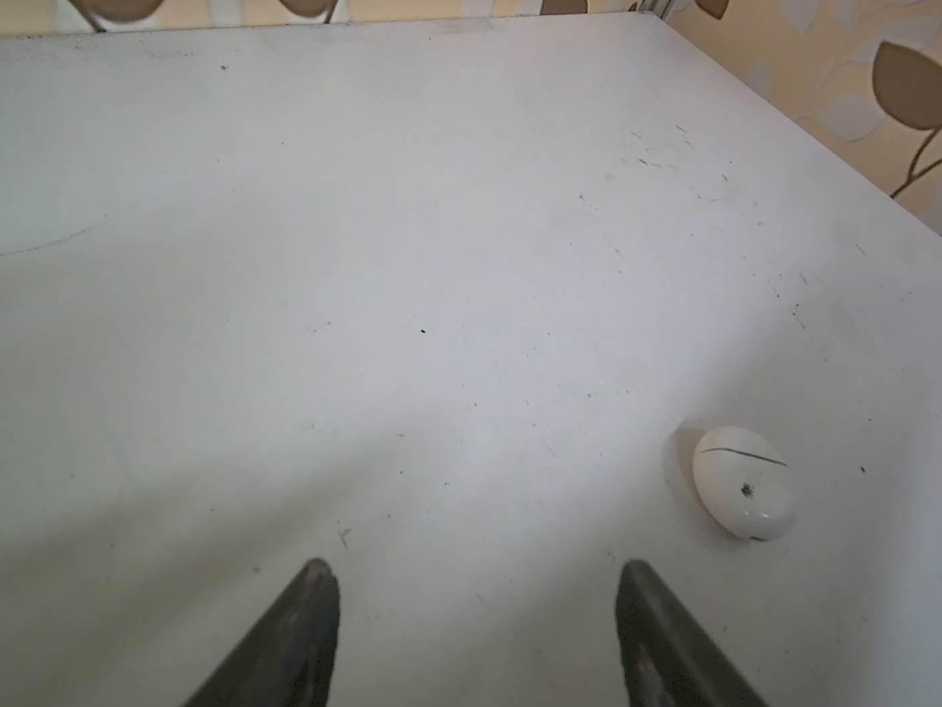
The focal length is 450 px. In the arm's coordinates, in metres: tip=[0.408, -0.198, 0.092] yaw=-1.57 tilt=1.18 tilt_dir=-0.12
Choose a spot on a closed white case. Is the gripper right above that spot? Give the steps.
Closed white case: pixel (745, 482)
Going straight down, the gripper lands at: (413, 642)
Error right in the image ≈ 0.143 m
Error up in the image ≈ 0.059 m
Image right, in the arm's axes = (cos(yaw), sin(yaw)) = (cos(-1.57), sin(-1.57)) = (0.001, -1.000)
Image up, in the arm's axes = (-sin(yaw), cos(yaw)) = (1.000, 0.001)
Move = error right × image right + error up × image up = 0.143 × (0.001, -1.000) + 0.059 × (1.000, 0.001) = (0.059, -0.143) m
Target = tip + move = (0.408, -0.198) + (0.059, -0.143) = (0.467, -0.341) m
Length of the move = √(0.059² + (-0.143)²) = 0.155 m
Lined up (within 0.02 m)? 0.155 ≥ 0.02, so no
